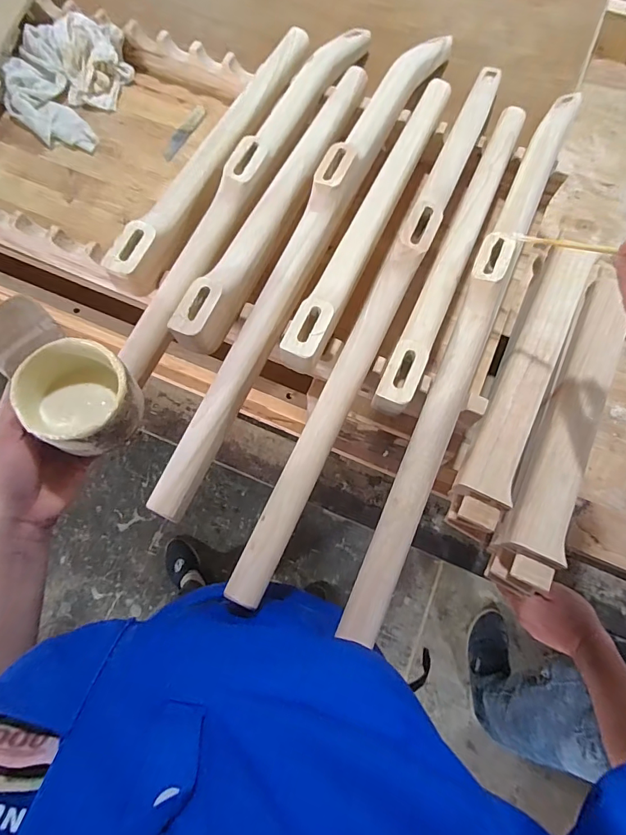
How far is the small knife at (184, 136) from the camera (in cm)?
62.6
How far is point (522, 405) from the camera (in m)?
0.518
